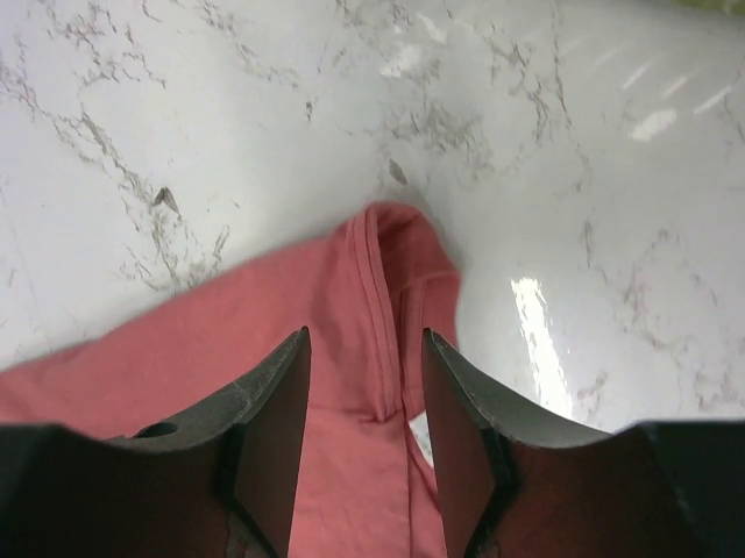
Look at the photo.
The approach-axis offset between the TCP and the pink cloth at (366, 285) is 47 mm.
